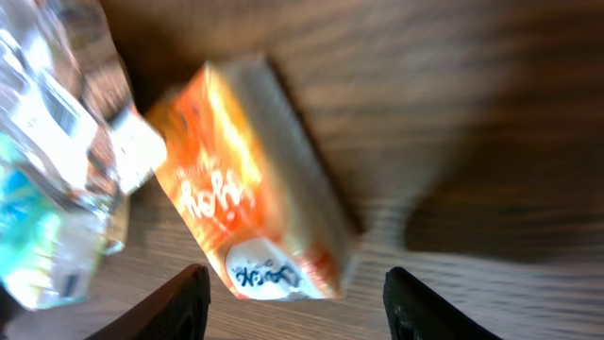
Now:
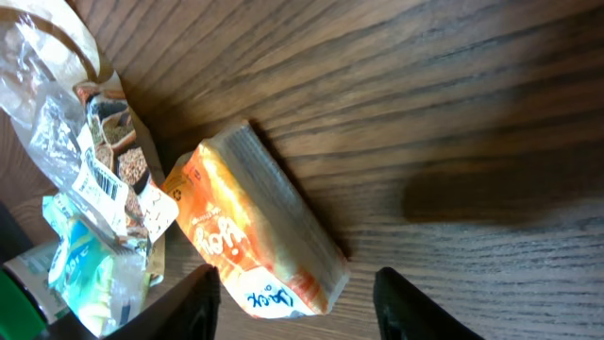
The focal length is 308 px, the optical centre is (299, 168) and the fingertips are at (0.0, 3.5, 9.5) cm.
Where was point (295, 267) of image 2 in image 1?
[310, 239]
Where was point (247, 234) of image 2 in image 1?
[253, 194]
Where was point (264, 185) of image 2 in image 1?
[280, 136]
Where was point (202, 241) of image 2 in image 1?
[188, 199]
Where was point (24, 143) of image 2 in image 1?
out of view
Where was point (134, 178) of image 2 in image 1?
[108, 103]
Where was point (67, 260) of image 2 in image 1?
[2, 215]
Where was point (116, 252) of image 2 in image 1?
[65, 209]
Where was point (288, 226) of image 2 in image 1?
[303, 190]
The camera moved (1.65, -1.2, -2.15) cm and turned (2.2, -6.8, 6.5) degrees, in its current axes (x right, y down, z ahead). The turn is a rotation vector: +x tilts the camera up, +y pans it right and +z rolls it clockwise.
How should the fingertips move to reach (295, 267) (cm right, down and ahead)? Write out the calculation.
Same point in image 1: (310, 239)
Lens distortion: small
With the camera's turn undone = (310, 239) rotated by (-2.2, 6.8, -6.5) degrees = (356, 249)
Parallax in x = 356 - 295 = 61 px
Pixels from centre = 356 - 299 = 57 px
Depth = (focal length * move right - pixels from centre * move ahead) / parallax = (308 * 1.65 - 57 * (-2.15)) / 61 = (508.2 - (-122.55)) / 61 = 630.75 / 61 = 10.3 cm
Right of the camera = (x - centre x) * depth / focal length = (295 - 299) * 10.3 / 308 = -0.1 cm
Down from the camera = (y - centre y) * depth / focal length = (267 - 168) * 10.3 / 308 = 3.3 cm
Offset = (right, down, depth) - fingertips = (-0.1, 3.3, 10.3) - (0.0, 3.5, 9.5) = (-0.1, -0.2, 0.8) cm
Would the fingertips close on that exact spot? maybe
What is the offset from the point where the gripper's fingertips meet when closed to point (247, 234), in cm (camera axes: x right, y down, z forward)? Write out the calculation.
Same point in image 1: (253, 194)
Lens distortion: small
With the camera's turn undone = (253, 194) rotated by (-2.2, 6.8, -6.5) degrees = (294, 209)
Parallax in x = 294 - 247 = 47 px
Pixels from centre = 294 - 299 = -5 px
Depth = (focal length * move right - pixels from centre * move ahead) / parallax = (308 * 1.65 - (-5) * (-2.15)) / 47 = (508.2 - 10.75) / 47 = 497.45 / 47 = 10.6 cm
Right of the camera = (x - centre x) * depth / focal length = (247 - 299) * 10.6 / 308 = -1.8 cm
Down from the camera = (y - centre y) * depth / focal length = (234 - 168) * 10.6 / 308 = 2.3 cm
Offset = (right, down, depth) - fingertips = (-1.8, 2.3, 10.6) - (0.0, 3.5, 9.5) = (-1.8, -1.2, 1.1) cm
Would the fingertips close on that exact spot? no
